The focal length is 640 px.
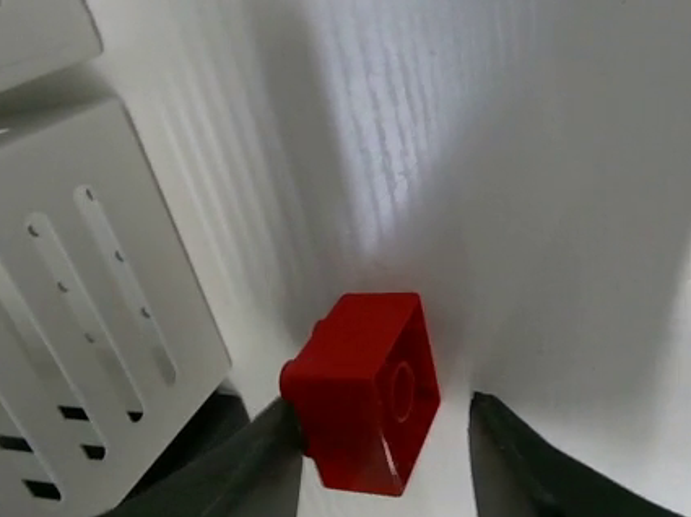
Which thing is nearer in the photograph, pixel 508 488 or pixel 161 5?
pixel 508 488

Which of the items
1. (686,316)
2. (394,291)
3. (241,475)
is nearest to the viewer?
(241,475)

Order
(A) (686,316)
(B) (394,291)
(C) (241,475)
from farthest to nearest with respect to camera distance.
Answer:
(B) (394,291), (A) (686,316), (C) (241,475)

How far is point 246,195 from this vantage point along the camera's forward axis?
0.145 meters

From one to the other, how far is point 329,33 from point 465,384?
0.081m

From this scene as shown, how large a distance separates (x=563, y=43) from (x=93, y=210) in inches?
3.85

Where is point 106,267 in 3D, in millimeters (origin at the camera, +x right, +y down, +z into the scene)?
(-49, 2, 137)

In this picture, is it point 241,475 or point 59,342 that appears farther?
point 59,342

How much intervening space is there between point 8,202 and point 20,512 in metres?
0.055

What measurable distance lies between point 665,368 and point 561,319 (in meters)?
0.023

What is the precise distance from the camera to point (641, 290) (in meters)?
0.119

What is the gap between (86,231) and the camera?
0.439ft

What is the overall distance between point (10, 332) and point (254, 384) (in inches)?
2.75

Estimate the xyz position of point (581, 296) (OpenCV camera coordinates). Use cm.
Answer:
(4.7, 0.8, 12.5)

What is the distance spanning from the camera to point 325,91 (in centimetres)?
12.6

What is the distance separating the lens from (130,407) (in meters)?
0.144

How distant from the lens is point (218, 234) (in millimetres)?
154

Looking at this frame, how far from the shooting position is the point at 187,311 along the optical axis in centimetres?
15.9

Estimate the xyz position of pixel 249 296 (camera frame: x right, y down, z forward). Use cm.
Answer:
(-2.3, 1.0, 15.9)

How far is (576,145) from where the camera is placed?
11.2cm

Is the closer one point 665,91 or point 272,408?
point 665,91

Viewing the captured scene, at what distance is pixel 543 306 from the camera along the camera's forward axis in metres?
0.129

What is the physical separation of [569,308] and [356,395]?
47 millimetres
